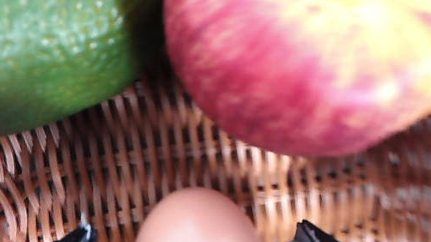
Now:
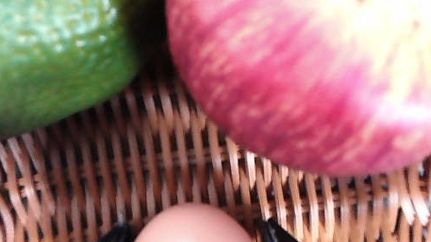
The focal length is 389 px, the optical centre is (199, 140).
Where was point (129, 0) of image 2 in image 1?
[133, 10]
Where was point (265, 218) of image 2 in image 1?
[255, 204]
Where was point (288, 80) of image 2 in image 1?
[259, 71]
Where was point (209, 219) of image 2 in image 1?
[203, 200]
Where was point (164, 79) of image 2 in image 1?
[163, 79]
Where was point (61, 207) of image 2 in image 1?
[70, 196]
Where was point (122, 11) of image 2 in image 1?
[127, 19]
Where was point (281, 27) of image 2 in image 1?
[252, 29]
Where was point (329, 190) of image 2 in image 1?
[311, 179]
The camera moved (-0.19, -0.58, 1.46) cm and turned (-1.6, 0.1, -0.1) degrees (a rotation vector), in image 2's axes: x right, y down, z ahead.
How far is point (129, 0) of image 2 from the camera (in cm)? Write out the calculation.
Match in image 1: (133, 10)
Lens distortion: small
Corrected for the turn = (133, 10) rotated by (1.6, -0.1, 0.1) degrees = (132, -2)
Disparity in x = 132 − 129 = 3 px, too small to triangulate
Depth ≈ 8.1 cm
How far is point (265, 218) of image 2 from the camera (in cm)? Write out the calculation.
Match in image 1: (255, 204)
Lens distortion: small
Corrected for the turn = (255, 204) rotated by (1.6, -0.1, 0.1) degrees = (254, 193)
Disparity in y = 193 − 218 = -25 px
Pixels from centre = 193 − 140 = 53 px
Depth = (focal length × move down − pixels from centre × move ahead) ÷ disparity = (389 × (-0.58) − 53 × 1.46) ÷ (-25) = (-225.62 − 77.38) ÷ (-25) = -303 ÷ (-25) = 12.1 cm
